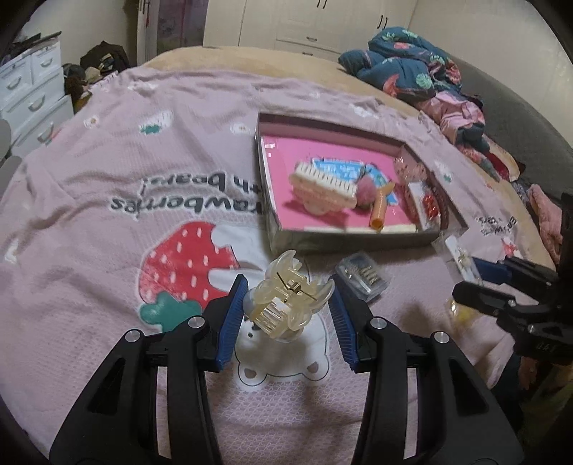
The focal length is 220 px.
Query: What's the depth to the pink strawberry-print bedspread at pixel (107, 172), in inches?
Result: 8.0 in
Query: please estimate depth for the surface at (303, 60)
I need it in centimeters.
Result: 103.6 cm
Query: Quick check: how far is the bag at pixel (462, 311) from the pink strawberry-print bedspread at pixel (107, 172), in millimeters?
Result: 466 mm
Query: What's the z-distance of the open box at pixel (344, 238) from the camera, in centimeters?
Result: 19.2 cm
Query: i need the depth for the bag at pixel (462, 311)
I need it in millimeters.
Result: 186 mm
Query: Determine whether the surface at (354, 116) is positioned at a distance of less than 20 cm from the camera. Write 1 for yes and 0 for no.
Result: 0
